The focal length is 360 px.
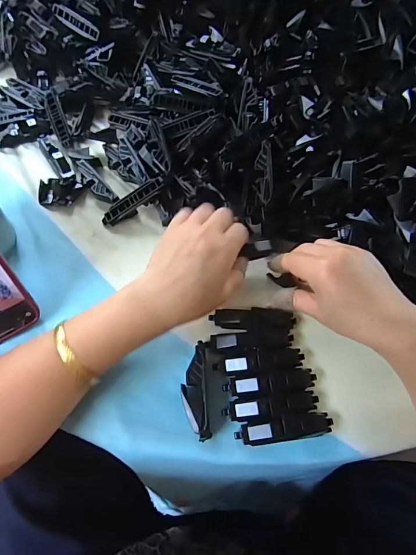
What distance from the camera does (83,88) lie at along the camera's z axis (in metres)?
0.464

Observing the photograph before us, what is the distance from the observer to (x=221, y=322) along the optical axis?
0.337 metres

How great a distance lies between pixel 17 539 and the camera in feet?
1.097

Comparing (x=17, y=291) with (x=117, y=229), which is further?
(x=117, y=229)

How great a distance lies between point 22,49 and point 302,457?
608mm

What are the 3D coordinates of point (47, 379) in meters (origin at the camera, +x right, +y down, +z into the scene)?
(-0.117, 0.074, 0.258)

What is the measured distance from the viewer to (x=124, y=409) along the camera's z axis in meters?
0.296

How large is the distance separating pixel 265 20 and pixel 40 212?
1.217 ft

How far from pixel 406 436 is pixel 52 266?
36.4 cm

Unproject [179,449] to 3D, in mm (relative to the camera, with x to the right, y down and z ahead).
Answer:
(-23, 140, 289)

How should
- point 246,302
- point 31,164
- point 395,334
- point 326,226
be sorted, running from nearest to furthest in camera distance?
point 395,334 → point 246,302 → point 326,226 → point 31,164

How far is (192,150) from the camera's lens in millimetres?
392

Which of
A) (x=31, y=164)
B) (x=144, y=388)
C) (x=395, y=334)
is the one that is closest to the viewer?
(x=395, y=334)

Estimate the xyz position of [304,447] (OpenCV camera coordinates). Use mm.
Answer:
(82, 143, 300)

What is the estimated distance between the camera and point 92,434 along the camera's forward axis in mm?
294

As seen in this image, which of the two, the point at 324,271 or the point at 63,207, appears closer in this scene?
the point at 324,271

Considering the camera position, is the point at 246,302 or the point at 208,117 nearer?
the point at 246,302

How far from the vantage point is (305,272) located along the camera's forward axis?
30.2 cm

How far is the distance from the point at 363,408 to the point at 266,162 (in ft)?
0.841

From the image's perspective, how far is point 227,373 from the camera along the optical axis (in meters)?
0.316

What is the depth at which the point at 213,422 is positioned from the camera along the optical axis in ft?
0.990

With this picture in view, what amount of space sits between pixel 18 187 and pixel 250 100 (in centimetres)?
28.6

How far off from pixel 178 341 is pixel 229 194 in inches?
7.34
